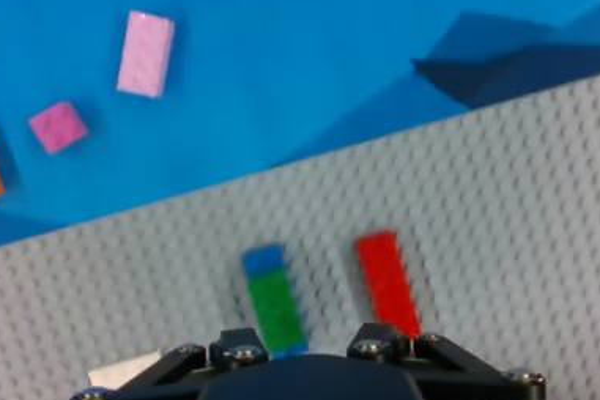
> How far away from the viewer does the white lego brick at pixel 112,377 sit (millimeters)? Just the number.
316
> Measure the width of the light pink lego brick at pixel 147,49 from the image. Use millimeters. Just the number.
18
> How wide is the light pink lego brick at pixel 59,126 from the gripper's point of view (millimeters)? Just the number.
18
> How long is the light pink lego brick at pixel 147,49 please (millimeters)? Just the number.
32
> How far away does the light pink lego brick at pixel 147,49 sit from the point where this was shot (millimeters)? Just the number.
291
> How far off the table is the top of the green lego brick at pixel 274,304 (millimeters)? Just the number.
18
